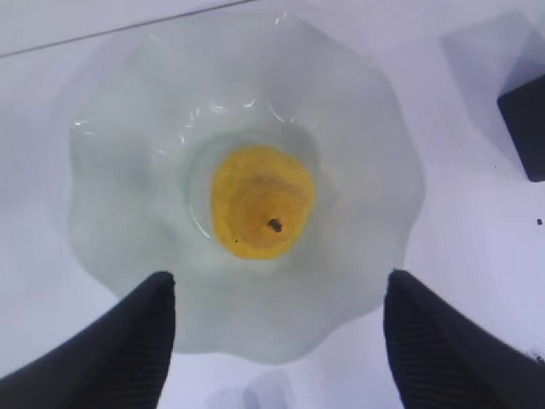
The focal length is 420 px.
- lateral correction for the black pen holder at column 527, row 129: Right
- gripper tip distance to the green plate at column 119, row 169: 20.0 centimeters
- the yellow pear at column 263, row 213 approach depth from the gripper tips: 16.7 centimeters
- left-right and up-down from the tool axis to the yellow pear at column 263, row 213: Left by 1.0 centimeters, down by 4.8 centimeters
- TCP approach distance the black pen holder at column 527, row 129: 19.9 centimeters
